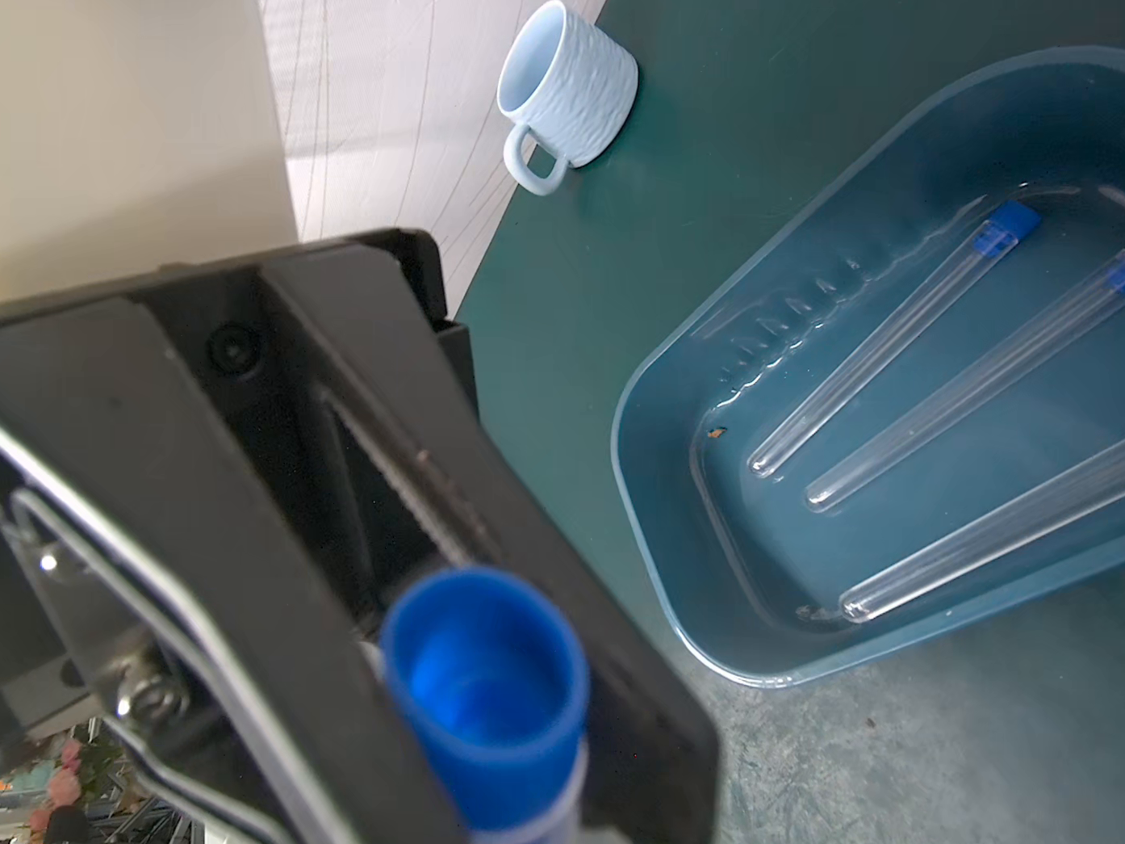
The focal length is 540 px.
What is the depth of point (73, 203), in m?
0.080
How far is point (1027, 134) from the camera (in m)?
0.221
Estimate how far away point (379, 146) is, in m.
0.550
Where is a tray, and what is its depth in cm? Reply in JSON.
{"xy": [666, 520], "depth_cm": 30.2}
